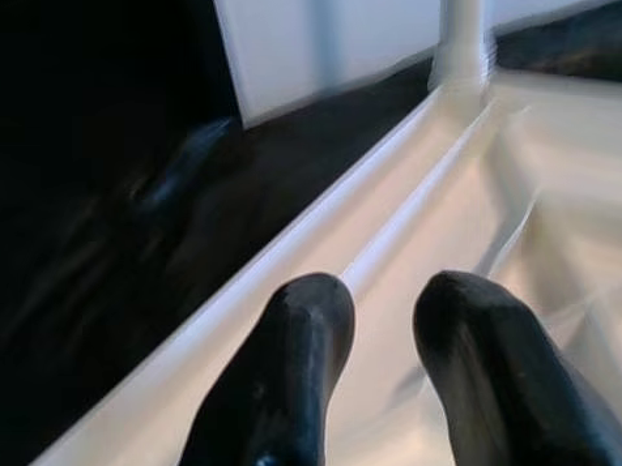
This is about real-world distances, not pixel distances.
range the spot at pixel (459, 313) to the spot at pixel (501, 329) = 0.4 in
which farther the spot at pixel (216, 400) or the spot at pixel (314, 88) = the spot at pixel (314, 88)
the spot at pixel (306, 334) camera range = 2.9 in
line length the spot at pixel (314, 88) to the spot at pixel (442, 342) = 20.9 in
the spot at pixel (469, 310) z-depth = 3.0 in
